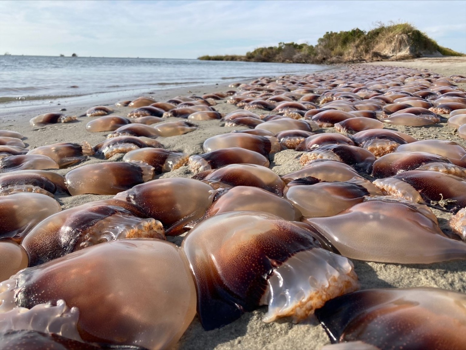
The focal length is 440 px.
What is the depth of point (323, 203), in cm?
54.3
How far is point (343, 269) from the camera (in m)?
0.465
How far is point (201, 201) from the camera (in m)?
0.553
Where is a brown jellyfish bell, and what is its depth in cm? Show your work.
Position in the image: (261, 269)
Endpoints: (188, 259), (356, 278)
Size in pixels = sqrt((356 - 188)^2 + (278 - 259)^2) = 169 px
Real size ≈ 18.0 cm
Depth = focal length * real size / size in pixels = 440 * 18.0 / 169 = 46.9 cm
